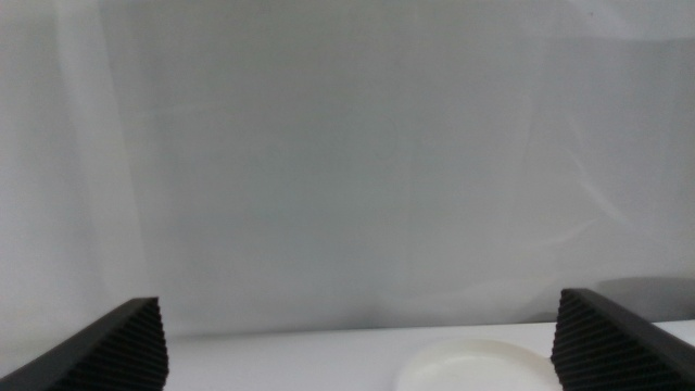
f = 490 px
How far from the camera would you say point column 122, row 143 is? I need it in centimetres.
The depth is 56.8 centimetres.

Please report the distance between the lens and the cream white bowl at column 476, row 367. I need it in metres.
The cream white bowl at column 476, row 367 sits about 0.563 metres away.

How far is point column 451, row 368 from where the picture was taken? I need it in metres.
I'd say 0.564 metres.

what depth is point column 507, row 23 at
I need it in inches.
Somewhere near 21.3 inches.

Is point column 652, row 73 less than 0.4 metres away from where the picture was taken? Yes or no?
No.

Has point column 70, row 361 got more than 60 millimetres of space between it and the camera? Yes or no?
Yes.

